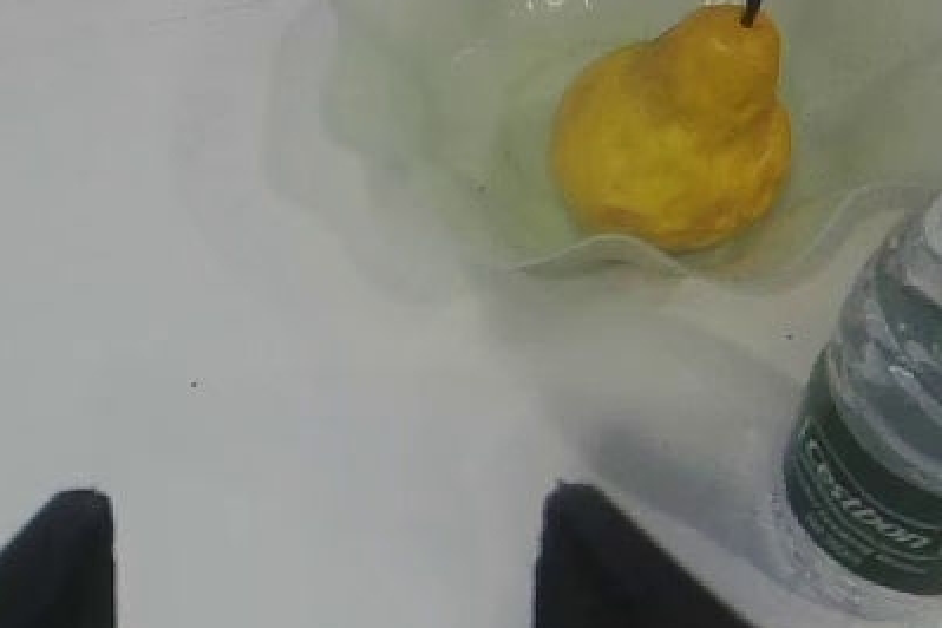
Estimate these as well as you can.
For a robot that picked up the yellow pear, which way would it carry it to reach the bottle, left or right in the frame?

Right

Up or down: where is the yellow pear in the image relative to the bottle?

Up

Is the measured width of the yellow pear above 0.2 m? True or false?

False

